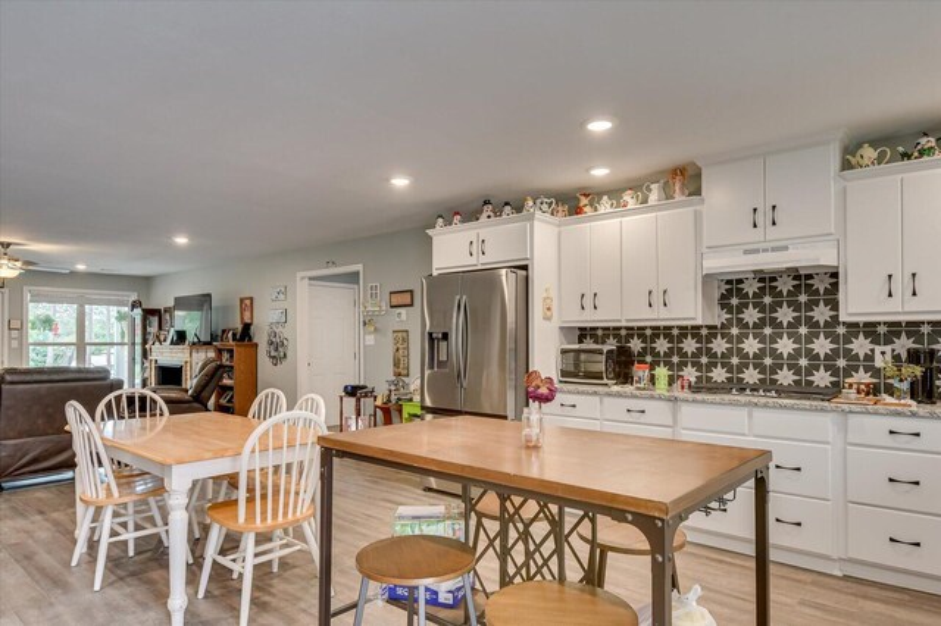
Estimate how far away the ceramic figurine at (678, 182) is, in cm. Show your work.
Opposite edges: (678, 167), (678, 199)
True size ≈ 21.2 cm
Size in the image = 199 - 167 = 32 px
Focal length ≈ 590 px
Distance from the camera = focal length · true size / size in the image = 590 · 21.2 / 32 = 390.9 cm
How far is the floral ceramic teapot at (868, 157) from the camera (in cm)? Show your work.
Opposite edges: (845, 158), (891, 151)
True size ≈ 25.6 cm
Size in the image = √((891 - 845)² + (158 - 151)²) = 47 px
Distance from the camera = focal length · true size / size in the image = 590 · 25.6 / 47 = 321.4 cm
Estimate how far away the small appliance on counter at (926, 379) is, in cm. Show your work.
Opposite edges: (924, 347), (924, 403)
True size ≈ 29.4 cm
Size in the image = 403 - 347 = 56 px
Distance from the camera = focal length · true size / size in the image = 590 · 29.4 / 56 = 309.8 cm
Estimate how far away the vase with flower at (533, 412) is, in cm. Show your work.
Opposite edges: (538, 371), (534, 447)
True size ≈ 26.6 cm
Size in the image = √((538 - 534)² + (447 - 371)²) = 76 px
Distance from the camera = focal length · true size / size in the image = 590 · 26.6 / 76 = 206.5 cm
